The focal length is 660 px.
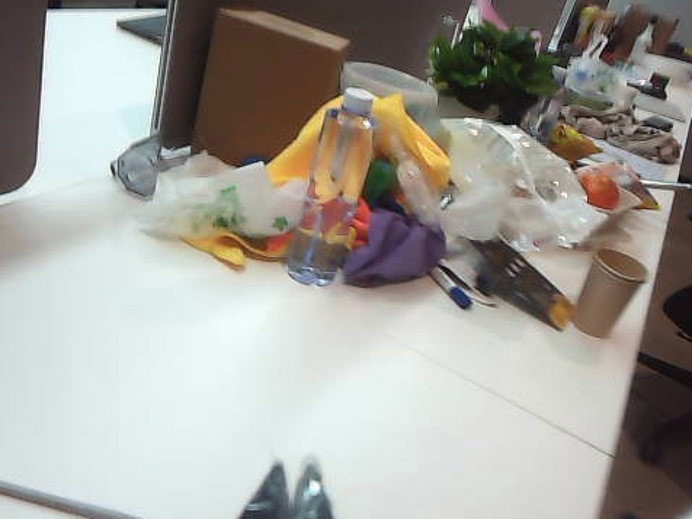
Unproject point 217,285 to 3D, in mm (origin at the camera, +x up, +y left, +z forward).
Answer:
(-29, 144, 745)

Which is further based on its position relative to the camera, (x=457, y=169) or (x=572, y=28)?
(x=572, y=28)

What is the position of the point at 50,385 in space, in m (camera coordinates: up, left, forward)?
(-0.104, 0.244, 0.558)

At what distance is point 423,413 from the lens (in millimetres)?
644

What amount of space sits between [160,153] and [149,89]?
1.346ft

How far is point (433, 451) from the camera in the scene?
0.603 meters

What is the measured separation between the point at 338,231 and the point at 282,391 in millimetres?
224

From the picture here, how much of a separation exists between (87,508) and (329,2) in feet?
2.932

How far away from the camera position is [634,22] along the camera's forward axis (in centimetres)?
329.0

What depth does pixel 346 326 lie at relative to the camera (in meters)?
0.740

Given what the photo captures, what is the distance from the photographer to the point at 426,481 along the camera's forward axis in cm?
57.0

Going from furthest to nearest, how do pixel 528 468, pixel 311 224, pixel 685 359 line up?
1. pixel 685 359
2. pixel 311 224
3. pixel 528 468

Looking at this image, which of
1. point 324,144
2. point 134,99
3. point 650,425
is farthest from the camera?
point 650,425

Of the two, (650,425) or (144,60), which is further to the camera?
(650,425)

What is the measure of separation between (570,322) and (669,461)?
4.112 feet

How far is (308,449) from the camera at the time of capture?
1.865 ft

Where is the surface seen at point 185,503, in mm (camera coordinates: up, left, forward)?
(-178, 117, 495)

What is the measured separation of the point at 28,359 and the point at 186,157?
448 millimetres

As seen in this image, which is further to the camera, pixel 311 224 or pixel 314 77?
pixel 314 77

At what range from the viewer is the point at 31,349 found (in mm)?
587

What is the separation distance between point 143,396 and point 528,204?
1.718ft

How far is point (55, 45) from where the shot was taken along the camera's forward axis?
4.355 ft

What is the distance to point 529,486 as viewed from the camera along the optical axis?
0.596 m
